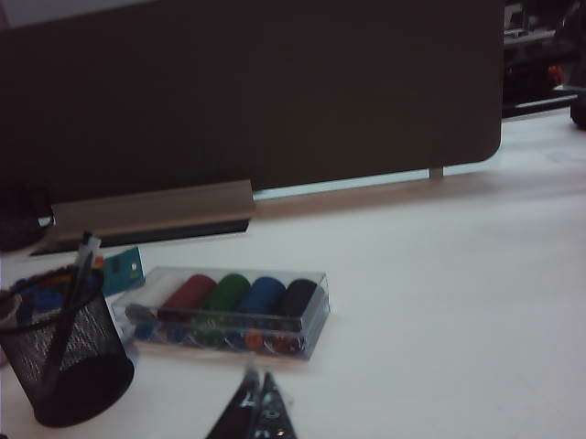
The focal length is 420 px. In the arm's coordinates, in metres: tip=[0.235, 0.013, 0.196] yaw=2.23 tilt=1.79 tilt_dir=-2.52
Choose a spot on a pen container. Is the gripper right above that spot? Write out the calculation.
Pen container: pixel (69, 361)
Going straight down, the gripper lands: below the picture
Error right in the picture ≈ -0.193 m
Error up in the picture ≈ 0.187 m
Picture right, in the arm's axes = (cos(yaw), sin(yaw)) = (cos(2.23), sin(2.23)) = (-0.612, 0.790)
Picture up, in the arm's axes = (-sin(yaw), cos(yaw)) = (-0.790, -0.612)
Move = error right × picture right + error up × picture up = -0.193 × (-0.612, 0.790) + 0.187 × (-0.790, -0.612) = (-0.030, -0.267) m
Goal = tip + move = (0.235, 0.013) + (-0.030, -0.267) = (0.205, -0.254) m
Distance to move = √((-0.030)² + (-0.267)²) = 0.269 m
Lined up (within 0.02 m)? 0.269 ≥ 0.02, so no
